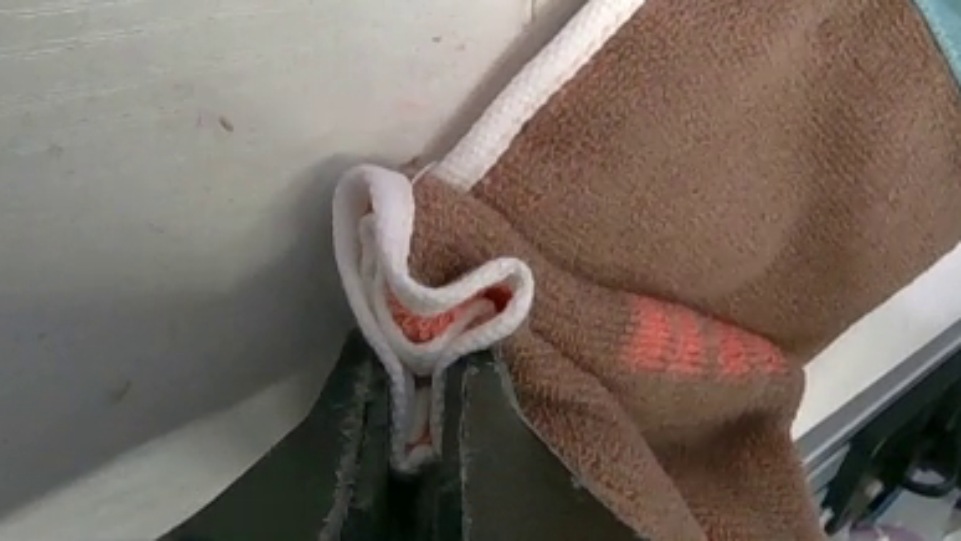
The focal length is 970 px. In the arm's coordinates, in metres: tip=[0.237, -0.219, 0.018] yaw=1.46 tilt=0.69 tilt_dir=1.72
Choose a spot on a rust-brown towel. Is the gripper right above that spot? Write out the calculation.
Rust-brown towel: pixel (795, 98)
Spot straight below the gripper: (393, 301)
Gap right in the picture ≈ 0.077 m
Gap up in the picture ≈ 0.017 m
Picture right, in the arm's axes = (cos(yaw), sin(yaw)) = (cos(1.46), sin(1.46)) = (0.111, 0.994)
Picture up, in the arm's axes = (-sin(yaw), cos(yaw)) = (-0.994, 0.111)
Move = gap right · picture right + gap up · picture up = 0.077 · (0.111, 0.994) + 0.017 · (-0.994, 0.111) = (-0.008, 0.078) m
Goal = tip + move = (0.237, -0.219) + (-0.008, 0.078) = (0.229, -0.141) m
Distance to move = √((-0.008)² + 0.078²) = 0.078 m
Lined up (within 0.02 m)? 0.078 ≥ 0.02, so no
